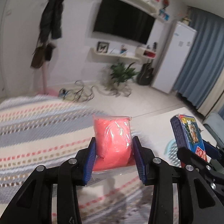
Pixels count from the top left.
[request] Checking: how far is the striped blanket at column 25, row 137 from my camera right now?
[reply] About 17.2 cm from the camera.
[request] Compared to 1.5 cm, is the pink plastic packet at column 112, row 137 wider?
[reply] Yes.
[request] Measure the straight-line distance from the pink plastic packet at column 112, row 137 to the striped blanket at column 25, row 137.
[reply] Around 19.9 cm.
